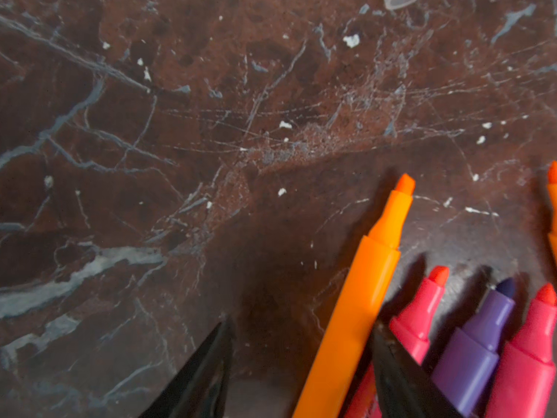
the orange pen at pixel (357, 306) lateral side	Right.
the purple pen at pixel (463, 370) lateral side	Right.
